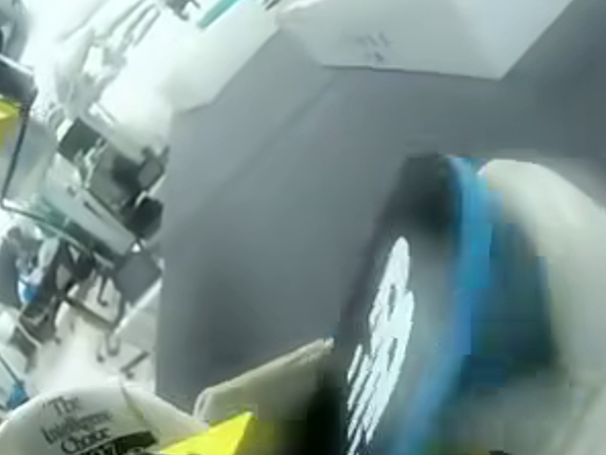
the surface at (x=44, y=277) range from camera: 182.6 centimeters
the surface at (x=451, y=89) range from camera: 33.8 centimeters
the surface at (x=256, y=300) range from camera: 34.7 centimeters
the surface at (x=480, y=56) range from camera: 29.7 centimeters
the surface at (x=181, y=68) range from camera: 103.9 centimeters
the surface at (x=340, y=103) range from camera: 47.7 centimeters
